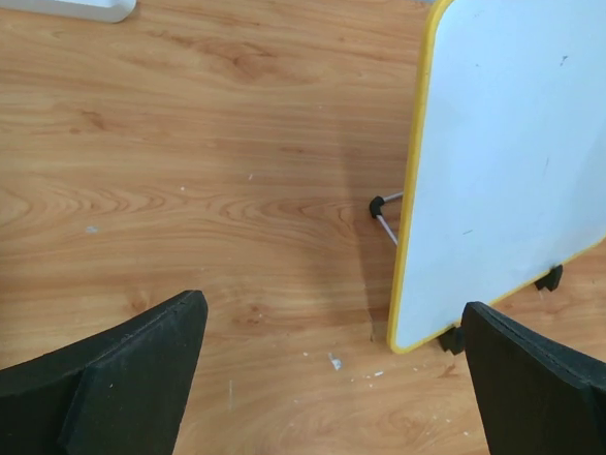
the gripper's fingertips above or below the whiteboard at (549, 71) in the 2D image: below
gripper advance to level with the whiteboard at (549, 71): 215 millimeters
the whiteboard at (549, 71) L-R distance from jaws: 147 millimeters to the right
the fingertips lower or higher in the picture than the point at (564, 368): higher
